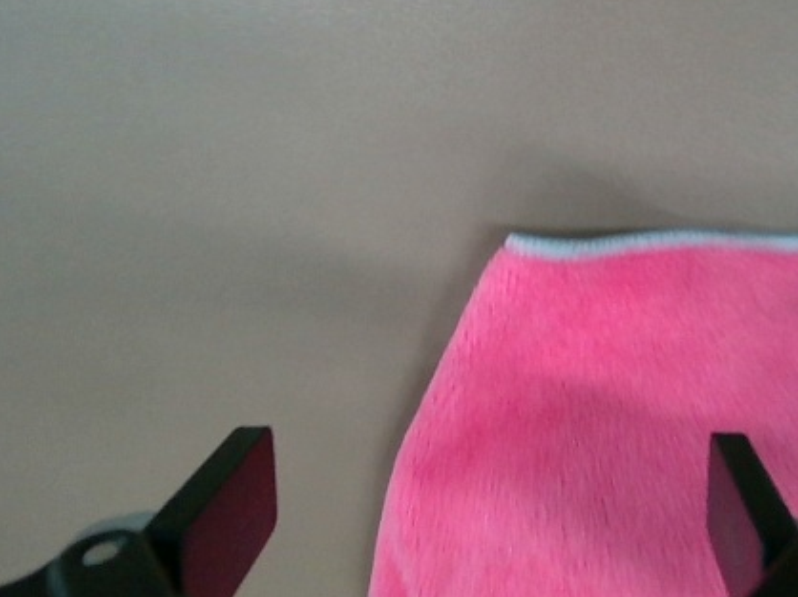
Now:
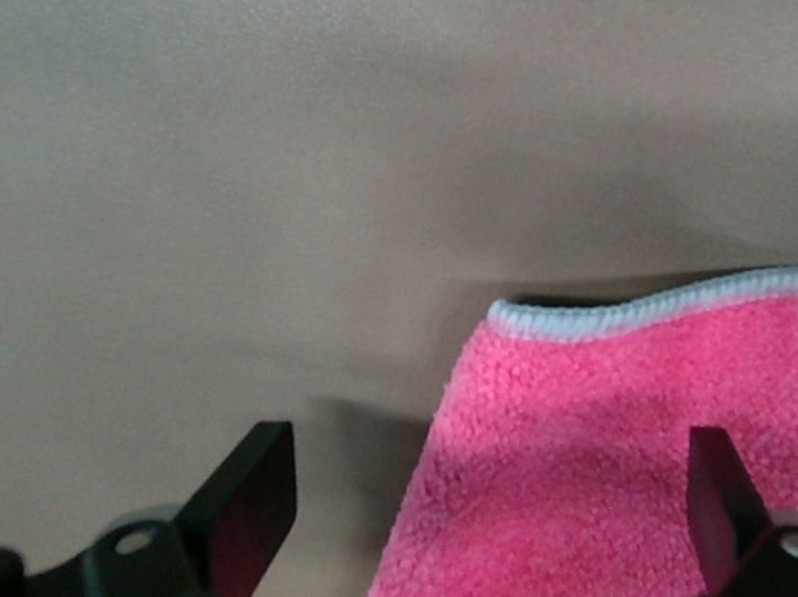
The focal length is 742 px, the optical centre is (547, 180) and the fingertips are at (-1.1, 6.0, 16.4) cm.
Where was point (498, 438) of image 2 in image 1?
[506, 320]
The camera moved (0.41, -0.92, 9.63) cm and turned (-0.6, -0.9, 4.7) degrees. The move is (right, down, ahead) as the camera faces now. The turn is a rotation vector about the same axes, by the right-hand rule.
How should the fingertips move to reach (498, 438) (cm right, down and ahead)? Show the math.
In image 1: (506, 320)
Lens distortion: small
With the camera's turn undone = (506, 320) rotated by (0.6, 0.9, -4.7) degrees = (529, 314)
Shift in y = 314 - 438 = -124 px
Pixels from centre = 314 - 180 = 134 px
Depth = (focal length * move down - pixels from centre * move ahead) / shift = (742 * (-0.92) - 134 * 9.63) / (-124) = (-682.64 - 1290.42) / (-124) = -1973.06 / (-124) = 15.9 cm
Right of the camera = (x - centre x) * depth / focal length = (498 - 547) * 15.9 / 742 = -1.1 cm
Down from the camera = (y - centre y) * depth / focal length = (438 - 180) * 15.9 / 742 = 5.5 cm
Offset = (right, down, depth) - fingertips = (-1.1, 5.5, 15.9) - (-1.1, 6.0, 16.4) = (0.0, -0.5, -0.5) cm
Between the fingers? yes
